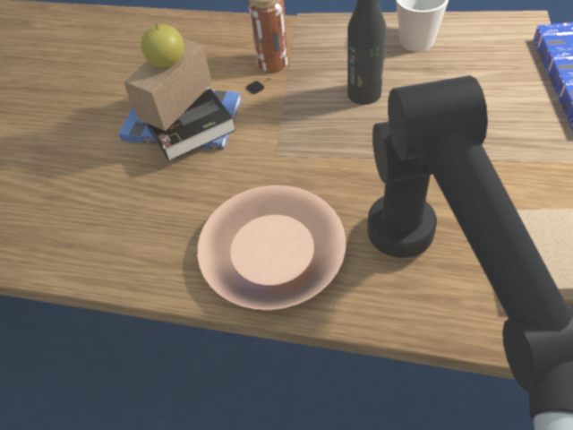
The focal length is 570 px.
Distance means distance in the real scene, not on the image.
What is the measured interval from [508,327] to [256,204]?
40.9 centimetres

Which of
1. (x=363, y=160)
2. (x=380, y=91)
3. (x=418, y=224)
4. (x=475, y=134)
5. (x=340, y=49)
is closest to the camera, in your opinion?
(x=475, y=134)

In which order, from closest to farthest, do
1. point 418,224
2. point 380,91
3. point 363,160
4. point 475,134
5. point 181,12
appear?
point 475,134 < point 418,224 < point 363,160 < point 380,91 < point 181,12

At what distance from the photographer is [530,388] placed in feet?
1.806

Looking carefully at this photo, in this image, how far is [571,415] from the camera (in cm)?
51.4

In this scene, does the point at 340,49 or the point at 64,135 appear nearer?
the point at 64,135

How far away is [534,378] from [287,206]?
0.427m

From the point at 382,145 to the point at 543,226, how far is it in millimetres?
280

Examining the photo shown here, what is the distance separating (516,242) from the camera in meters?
0.549

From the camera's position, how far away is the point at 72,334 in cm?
147.6

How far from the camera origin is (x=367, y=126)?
956 millimetres

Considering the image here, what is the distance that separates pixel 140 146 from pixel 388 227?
1.479ft

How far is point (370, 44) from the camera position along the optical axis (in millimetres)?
888

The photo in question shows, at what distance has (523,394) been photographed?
1293mm

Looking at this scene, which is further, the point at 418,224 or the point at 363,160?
the point at 363,160

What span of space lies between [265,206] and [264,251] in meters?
0.077

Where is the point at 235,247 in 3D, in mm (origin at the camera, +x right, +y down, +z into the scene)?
(-74, 47, 826)

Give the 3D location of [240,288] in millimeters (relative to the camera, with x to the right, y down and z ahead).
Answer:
(-63, 99, 778)

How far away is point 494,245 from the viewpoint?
1.811 ft

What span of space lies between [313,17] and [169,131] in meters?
0.425

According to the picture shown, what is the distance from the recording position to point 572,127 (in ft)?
2.993

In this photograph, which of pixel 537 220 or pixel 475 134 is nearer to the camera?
pixel 475 134

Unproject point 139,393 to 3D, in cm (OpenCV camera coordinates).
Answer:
(-35.2, 42.7, 136.7)
